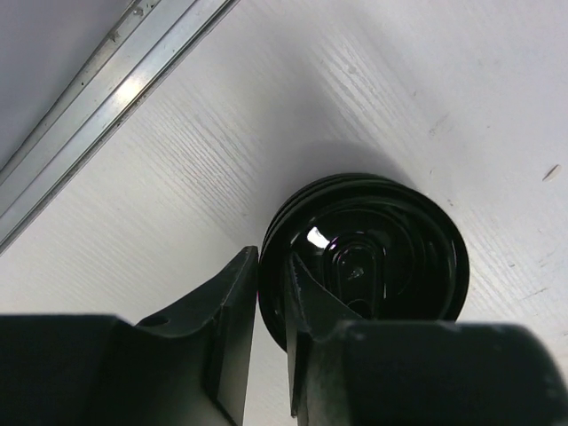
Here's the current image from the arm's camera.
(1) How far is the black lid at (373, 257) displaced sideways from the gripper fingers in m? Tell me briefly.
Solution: Maybe 0.044 m right.
